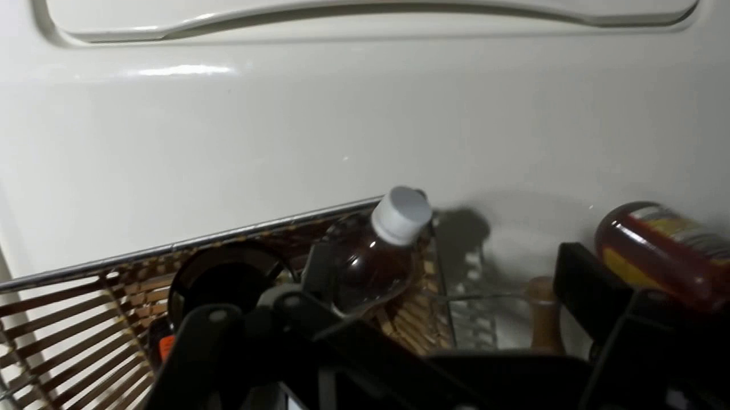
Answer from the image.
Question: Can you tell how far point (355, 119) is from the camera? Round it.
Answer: 35 cm

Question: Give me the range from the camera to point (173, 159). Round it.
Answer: 36 cm

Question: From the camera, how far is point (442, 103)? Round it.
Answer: 35 cm

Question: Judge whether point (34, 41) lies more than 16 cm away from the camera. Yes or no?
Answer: yes

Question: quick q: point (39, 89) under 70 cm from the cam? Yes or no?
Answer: yes

